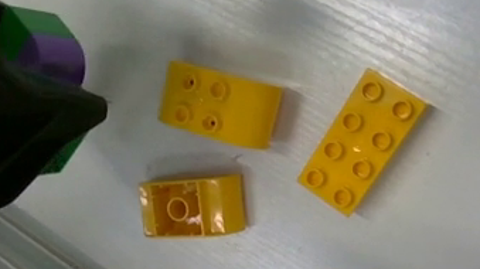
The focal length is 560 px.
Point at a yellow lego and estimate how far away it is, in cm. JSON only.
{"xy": [215, 105], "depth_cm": 26.6}
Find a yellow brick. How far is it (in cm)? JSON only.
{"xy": [190, 208], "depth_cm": 30.2}
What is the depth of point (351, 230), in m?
0.286
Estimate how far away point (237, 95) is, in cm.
26.2
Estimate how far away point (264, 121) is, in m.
0.269
